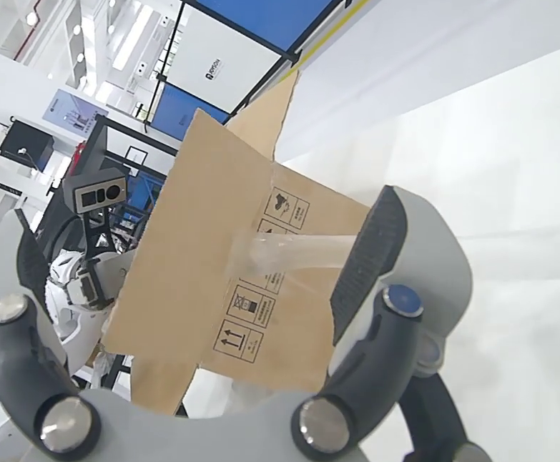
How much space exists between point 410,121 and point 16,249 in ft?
1.532

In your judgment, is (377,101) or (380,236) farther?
(377,101)

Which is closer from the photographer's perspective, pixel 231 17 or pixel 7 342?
pixel 7 342

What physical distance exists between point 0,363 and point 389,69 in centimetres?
182.5

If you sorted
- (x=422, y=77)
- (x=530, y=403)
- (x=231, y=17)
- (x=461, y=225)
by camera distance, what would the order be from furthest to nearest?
(x=231, y=17)
(x=422, y=77)
(x=461, y=225)
(x=530, y=403)

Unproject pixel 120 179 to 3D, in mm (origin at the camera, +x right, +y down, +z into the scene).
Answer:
(-183, -52, 369)

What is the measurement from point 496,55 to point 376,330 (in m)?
1.359

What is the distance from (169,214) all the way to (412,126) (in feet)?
1.083

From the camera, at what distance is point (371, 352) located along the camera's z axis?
0.074 meters

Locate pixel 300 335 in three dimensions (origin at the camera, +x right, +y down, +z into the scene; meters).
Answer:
(0.019, 0.112, 0.400)

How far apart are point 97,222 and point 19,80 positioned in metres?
3.935

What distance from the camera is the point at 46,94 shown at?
3.098 metres

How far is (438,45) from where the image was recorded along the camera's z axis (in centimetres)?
137.3

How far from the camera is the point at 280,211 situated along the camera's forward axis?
1.269ft

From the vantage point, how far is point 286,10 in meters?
2.512

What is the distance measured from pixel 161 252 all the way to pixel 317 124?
1.940 m

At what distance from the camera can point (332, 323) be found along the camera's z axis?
0.416 metres

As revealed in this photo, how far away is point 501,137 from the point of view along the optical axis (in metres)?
0.341

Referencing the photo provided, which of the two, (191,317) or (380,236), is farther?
(191,317)

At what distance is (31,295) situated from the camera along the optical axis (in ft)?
0.259

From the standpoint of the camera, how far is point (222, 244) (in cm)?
34.1

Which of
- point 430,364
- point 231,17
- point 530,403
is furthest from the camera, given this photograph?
point 231,17

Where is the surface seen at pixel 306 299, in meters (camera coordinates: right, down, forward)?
(0.025, 0.076, 0.403)
